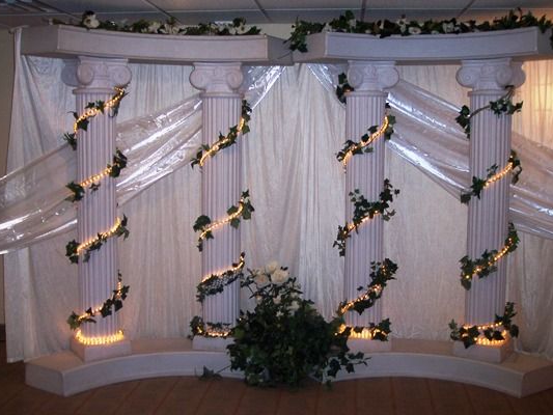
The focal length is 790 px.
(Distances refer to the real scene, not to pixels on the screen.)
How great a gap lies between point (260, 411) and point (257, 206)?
1.81 meters

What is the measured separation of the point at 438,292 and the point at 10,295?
11.1ft

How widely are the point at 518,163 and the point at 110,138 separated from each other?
9.72 ft

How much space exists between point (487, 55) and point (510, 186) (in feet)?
3.47

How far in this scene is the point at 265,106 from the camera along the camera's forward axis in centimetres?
641

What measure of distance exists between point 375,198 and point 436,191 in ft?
2.62

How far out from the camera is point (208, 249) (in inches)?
232

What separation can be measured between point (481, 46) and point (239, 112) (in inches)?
71.1

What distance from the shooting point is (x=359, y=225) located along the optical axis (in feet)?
19.1

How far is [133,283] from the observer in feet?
21.3

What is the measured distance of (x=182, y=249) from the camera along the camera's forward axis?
6513 mm

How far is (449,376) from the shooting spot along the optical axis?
578 centimetres

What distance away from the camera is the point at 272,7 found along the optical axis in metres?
5.62

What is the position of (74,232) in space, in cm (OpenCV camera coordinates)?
(-161, 20, 626)

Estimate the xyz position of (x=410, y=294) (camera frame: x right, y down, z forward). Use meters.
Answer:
(1.10, 0.71, 6.44)

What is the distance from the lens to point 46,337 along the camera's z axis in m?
6.21

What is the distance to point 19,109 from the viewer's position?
590 centimetres

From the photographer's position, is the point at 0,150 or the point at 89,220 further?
the point at 0,150

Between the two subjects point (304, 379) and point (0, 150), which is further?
point (0, 150)

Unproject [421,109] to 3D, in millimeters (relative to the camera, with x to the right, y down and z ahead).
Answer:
(1128, -761, 6093)
